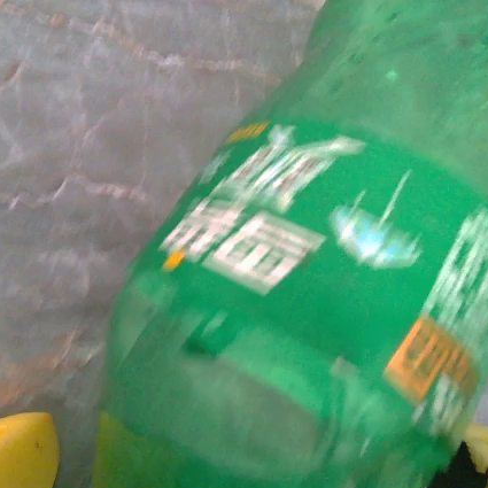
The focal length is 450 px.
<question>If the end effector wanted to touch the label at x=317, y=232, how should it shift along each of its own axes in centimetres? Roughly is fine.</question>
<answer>1 cm right; 5 cm up; 1 cm back</answer>
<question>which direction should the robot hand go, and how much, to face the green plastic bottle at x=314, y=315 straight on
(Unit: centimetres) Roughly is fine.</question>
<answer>1 cm right; 4 cm up</answer>
